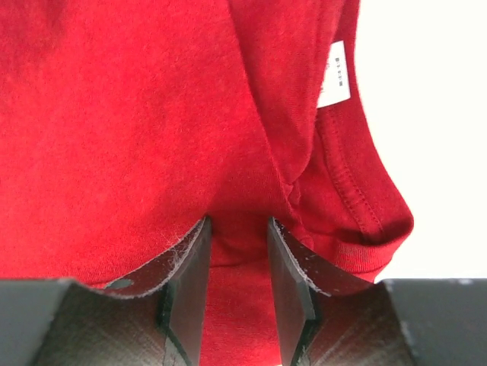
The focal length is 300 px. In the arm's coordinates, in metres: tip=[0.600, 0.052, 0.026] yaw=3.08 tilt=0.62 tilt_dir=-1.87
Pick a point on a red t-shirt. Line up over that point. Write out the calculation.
Red t-shirt: pixel (153, 116)
Spot straight below the gripper: (238, 225)
Gap right in the picture ≈ -0.037 m
Gap up in the picture ≈ 0.054 m
Picture right, in the arm's axes = (cos(yaw), sin(yaw)) = (cos(3.08), sin(3.08)) = (-0.998, 0.062)
Picture up, in the arm's axes = (-sin(yaw), cos(yaw)) = (-0.062, -0.998)
Move = gap right · picture right + gap up · picture up = -0.037 · (-0.998, 0.062) + 0.054 · (-0.062, -0.998) = (0.034, -0.056) m
New position = tip + move = (0.600, 0.052) + (0.034, -0.056) = (0.634, -0.004) m
Distance to move = √(0.034² + (-0.056)²) = 0.066 m
Lined up before the move (within 0.02 m)? 0.066 ≥ 0.02, so no
